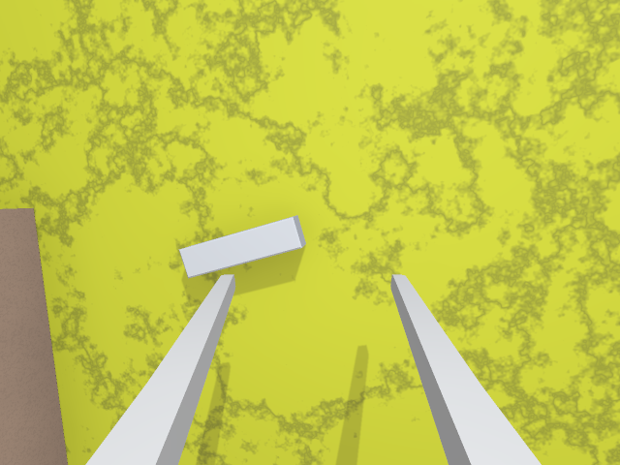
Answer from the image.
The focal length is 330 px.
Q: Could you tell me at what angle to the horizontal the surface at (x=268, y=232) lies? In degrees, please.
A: 0°
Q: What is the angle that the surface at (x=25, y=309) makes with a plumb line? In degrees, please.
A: 0°
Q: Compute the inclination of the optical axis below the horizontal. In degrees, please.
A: 79°
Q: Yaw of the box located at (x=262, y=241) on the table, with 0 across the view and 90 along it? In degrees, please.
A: 16°
